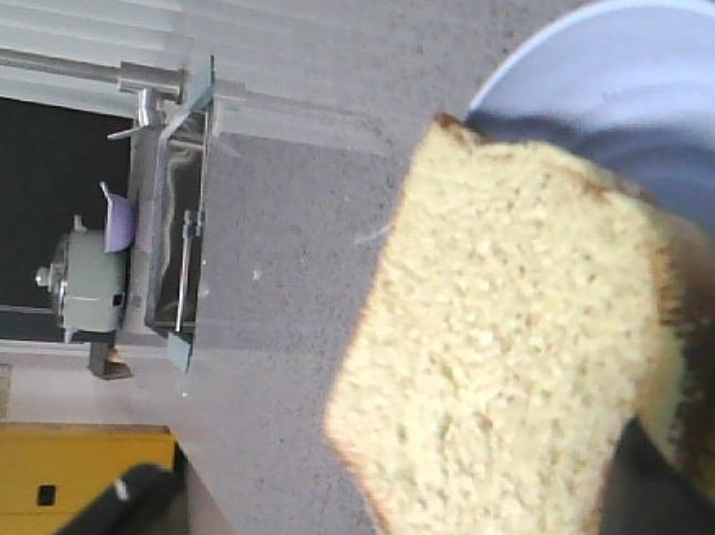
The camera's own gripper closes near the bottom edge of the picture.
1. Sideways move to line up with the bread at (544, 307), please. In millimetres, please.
Right: 35 millimetres.
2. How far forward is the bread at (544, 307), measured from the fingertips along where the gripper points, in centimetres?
About 7.3 centimetres.
